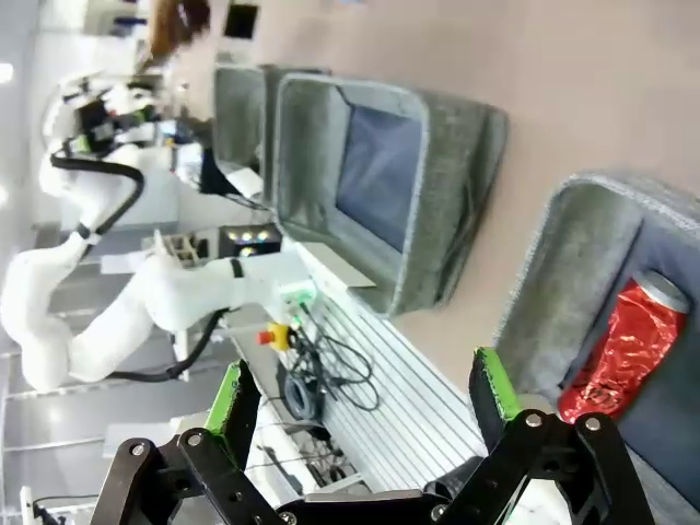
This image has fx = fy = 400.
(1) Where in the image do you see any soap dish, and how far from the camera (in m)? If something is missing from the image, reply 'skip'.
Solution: skip
(2) Any CAN basket in view?
Solution: yes
(3) Let me know the depth of the point at (576, 444). Give it in m. Leave out the unit.
Solution: 0.092
(4) At what distance from the camera does the point at (556, 362) appear, in m? Leave out the unit.
Solution: 0.313
